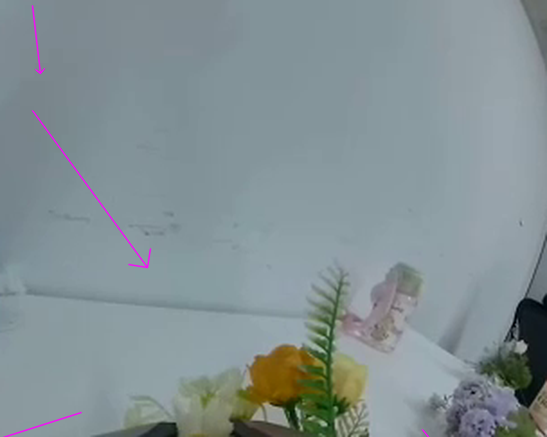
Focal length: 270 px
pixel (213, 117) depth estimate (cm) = 40.8
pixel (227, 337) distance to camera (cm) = 38.5
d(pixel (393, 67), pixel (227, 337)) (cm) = 65.6
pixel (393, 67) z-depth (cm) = 60.0
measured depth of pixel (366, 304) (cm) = 70.8
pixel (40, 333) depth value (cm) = 21.6
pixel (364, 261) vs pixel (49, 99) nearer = pixel (49, 99)
